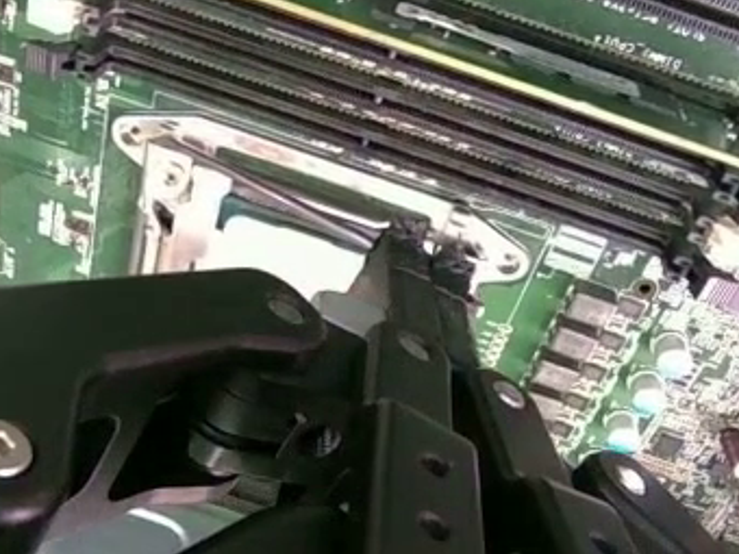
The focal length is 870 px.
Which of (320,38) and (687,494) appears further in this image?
(687,494)

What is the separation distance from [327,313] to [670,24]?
9.6 centimetres

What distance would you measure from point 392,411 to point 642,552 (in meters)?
0.039

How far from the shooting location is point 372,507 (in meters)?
0.080

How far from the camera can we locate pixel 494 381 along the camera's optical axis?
0.128 m

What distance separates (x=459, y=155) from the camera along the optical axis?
0.193 m

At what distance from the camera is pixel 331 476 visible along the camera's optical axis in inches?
3.89

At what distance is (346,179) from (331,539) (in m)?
0.128

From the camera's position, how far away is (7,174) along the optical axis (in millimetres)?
217

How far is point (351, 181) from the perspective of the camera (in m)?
0.201

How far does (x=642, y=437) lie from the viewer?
226 mm

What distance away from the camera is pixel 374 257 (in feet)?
0.512

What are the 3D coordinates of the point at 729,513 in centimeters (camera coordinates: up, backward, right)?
(-6.5, -23.5, 9.9)

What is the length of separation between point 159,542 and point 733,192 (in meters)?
0.189

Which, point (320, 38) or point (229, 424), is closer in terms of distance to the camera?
point (229, 424)

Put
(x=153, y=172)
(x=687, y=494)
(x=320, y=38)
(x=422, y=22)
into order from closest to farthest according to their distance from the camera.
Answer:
(x=422, y=22) < (x=320, y=38) < (x=153, y=172) < (x=687, y=494)

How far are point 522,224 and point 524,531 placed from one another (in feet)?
0.378

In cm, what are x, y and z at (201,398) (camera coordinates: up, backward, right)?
(-1.5, -10.5, -2.1)

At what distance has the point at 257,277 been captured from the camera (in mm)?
116

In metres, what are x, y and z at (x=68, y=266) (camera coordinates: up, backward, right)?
(0.003, -0.228, -0.080)

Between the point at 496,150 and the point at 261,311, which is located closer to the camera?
the point at 261,311

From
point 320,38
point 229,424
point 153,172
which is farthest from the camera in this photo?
point 153,172

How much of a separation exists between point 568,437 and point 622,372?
0.98 inches
